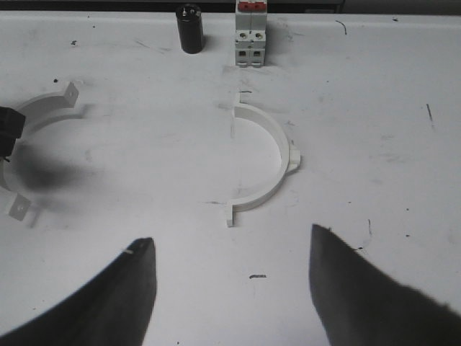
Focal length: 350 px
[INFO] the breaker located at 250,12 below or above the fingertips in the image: above
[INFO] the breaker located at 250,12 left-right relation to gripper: right
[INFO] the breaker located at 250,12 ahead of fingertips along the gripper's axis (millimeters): 329
